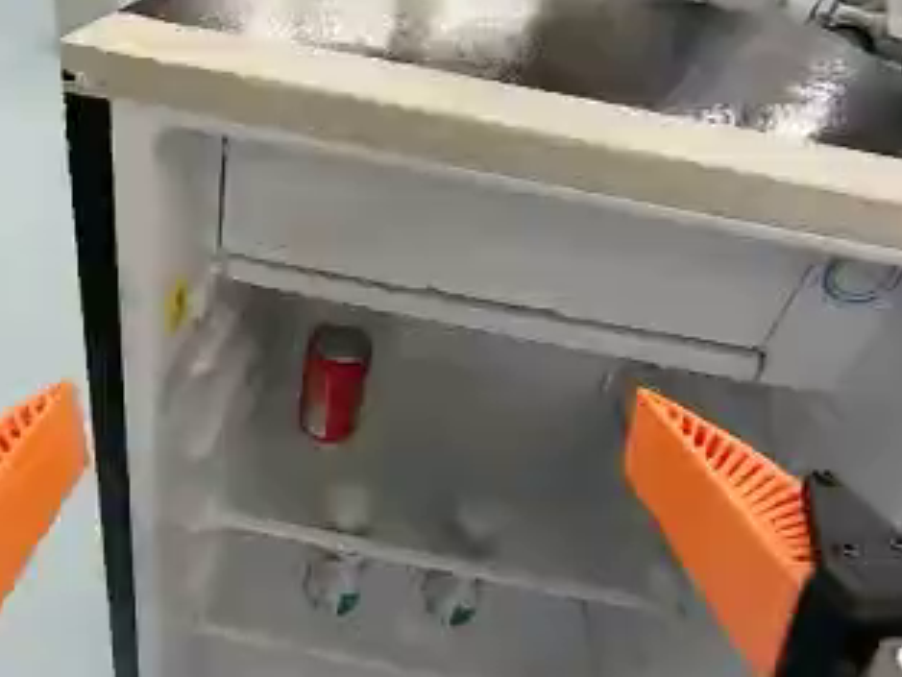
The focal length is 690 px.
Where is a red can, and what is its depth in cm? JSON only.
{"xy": [332, 381], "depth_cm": 59.4}
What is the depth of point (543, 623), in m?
0.686
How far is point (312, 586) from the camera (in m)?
0.654
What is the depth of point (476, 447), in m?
0.691
